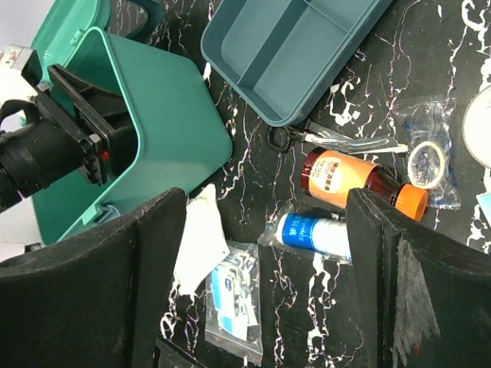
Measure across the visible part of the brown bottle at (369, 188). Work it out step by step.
Real span ≈ 10.2 cm
Edges: (301, 168), (426, 205)
Span in the image = √((426 − 301)² + (205 − 168)²) = 130 px
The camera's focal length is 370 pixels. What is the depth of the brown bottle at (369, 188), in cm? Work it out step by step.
Depth = focal length × real span / span in the image = 370 × 10.2 / 130 = 29.0 cm
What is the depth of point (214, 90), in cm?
43.8
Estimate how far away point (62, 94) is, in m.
0.356
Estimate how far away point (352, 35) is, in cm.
30.5
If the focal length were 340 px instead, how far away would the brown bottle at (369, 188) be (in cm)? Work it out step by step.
Depth = focal length × real span / span in the image = 340 × 10.2 / 130 = 26.7 cm
